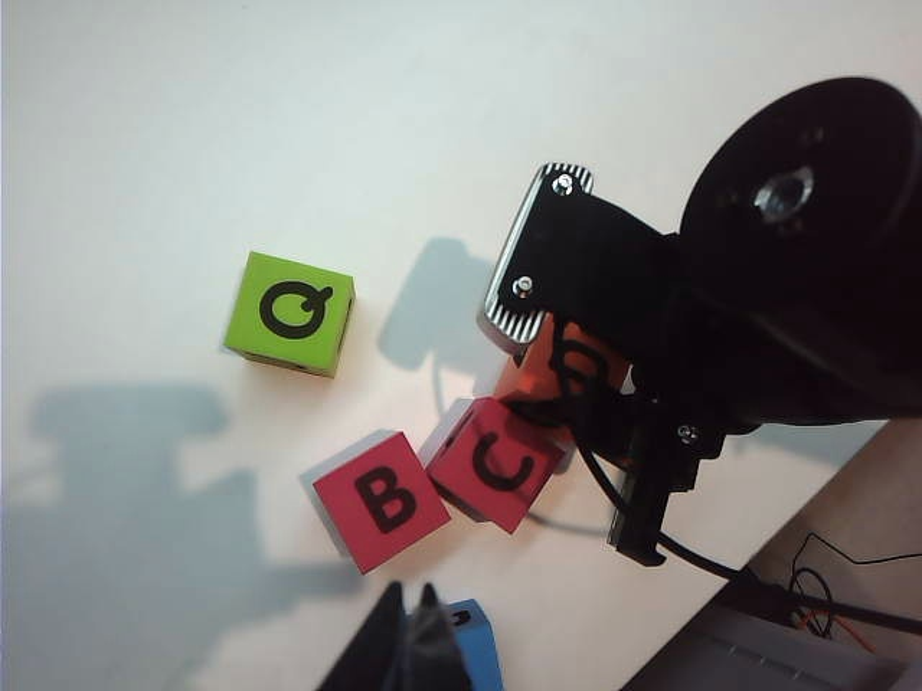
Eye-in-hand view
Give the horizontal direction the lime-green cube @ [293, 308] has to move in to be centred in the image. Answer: right
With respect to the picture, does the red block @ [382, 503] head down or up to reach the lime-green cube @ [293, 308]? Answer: up
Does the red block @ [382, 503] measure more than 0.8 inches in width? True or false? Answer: true
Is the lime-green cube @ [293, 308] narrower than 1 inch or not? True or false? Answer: false
